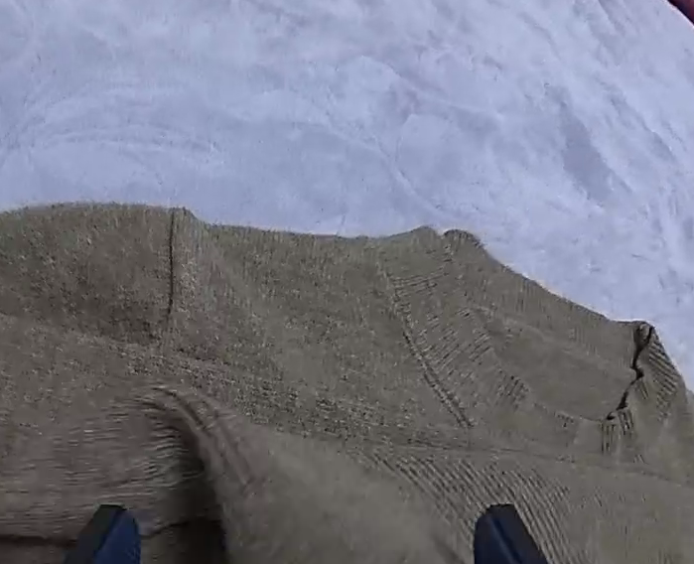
Prompt: i need the depth for the surface at [76, 512]
Round it.
Response: The camera is 5 in from the surface at [76, 512].

Prompt: What's the z-distance of the surface at [311, 307] from the camera? Round it.
Response: About 8 in.

Prompt: The surface at [437, 173]: more than 4 in from the lens or not? True or false?
Response: true

Prompt: By what amount is the surface at [657, 304] deeper than the surface at [228, 293]? Round it.
Response: Around 5 in deeper.

Prompt: Depth to the surface at [40, 92], please. Round it.
Response: I'd estimate 7 in.

Prompt: How much distance separates the camera from the surface at [212, 556]? Round it.
Response: It's roughly 6 in from the lens.

